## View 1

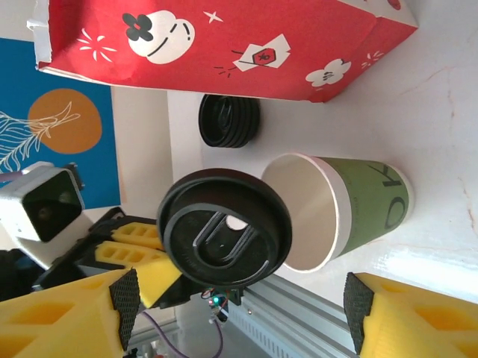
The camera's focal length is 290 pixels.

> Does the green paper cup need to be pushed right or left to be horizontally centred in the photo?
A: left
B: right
A
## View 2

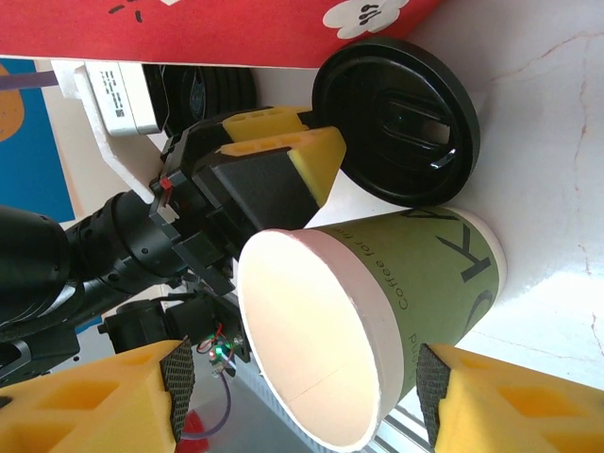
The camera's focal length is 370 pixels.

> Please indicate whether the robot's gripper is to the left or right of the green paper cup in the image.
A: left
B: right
A
